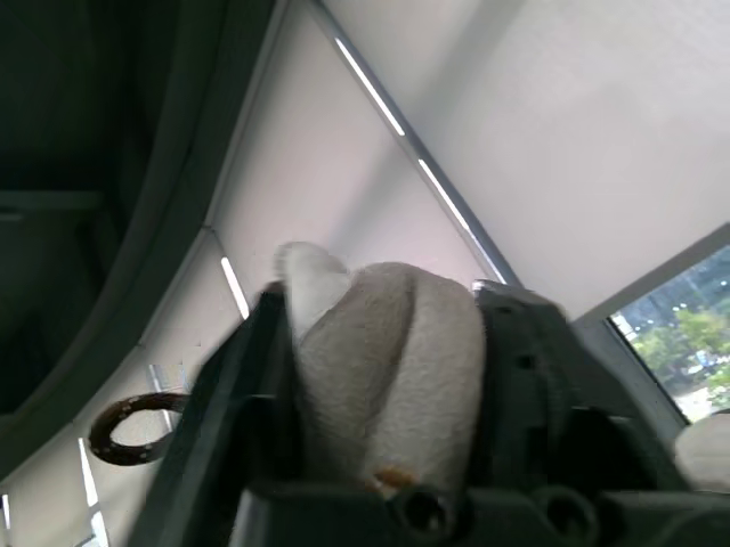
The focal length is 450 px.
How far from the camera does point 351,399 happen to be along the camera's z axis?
2.47 inches

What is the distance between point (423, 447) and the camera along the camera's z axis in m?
0.062

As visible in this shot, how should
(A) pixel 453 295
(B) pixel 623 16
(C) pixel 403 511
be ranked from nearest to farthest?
(C) pixel 403 511 < (A) pixel 453 295 < (B) pixel 623 16

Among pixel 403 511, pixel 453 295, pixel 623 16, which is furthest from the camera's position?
pixel 623 16

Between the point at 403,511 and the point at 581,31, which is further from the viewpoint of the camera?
the point at 581,31

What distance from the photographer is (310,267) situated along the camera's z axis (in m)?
0.078

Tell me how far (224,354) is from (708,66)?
0.895 metres

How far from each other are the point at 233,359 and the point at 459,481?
0.037m

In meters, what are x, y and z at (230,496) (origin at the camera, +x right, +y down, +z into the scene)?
(-0.020, 0.032, 0.064)

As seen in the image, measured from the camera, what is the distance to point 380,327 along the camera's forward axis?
6.7 cm

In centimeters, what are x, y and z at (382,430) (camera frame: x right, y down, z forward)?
(0.2, 2.2, 6.3)

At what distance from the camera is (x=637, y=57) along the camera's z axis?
0.748 m

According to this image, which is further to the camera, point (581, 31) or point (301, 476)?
point (581, 31)

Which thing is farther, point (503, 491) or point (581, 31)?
point (581, 31)

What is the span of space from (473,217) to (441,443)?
0.998 metres

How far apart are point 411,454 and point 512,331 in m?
0.026

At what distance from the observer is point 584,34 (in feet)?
2.607

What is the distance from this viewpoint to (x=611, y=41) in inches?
30.24

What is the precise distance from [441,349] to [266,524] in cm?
3.3

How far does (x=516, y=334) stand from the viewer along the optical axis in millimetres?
72

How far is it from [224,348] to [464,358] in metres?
0.037

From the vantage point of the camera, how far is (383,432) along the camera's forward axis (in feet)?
0.206

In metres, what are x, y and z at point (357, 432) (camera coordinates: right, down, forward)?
(-0.001, 0.022, 0.063)
